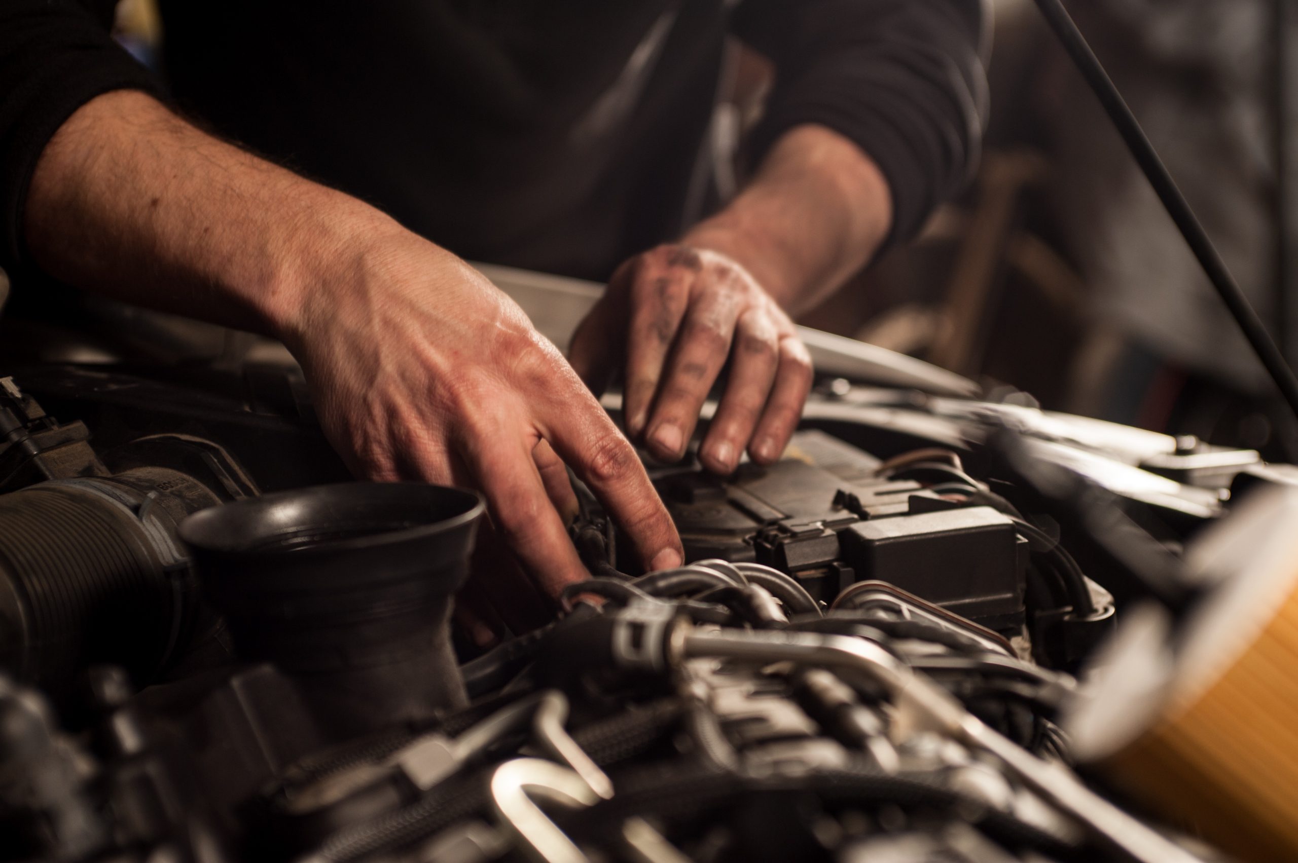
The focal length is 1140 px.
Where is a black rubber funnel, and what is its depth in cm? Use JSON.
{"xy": [344, 592], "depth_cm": 38.9}
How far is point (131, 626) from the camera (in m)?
0.480
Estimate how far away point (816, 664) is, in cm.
38.6
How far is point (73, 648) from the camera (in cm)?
45.7
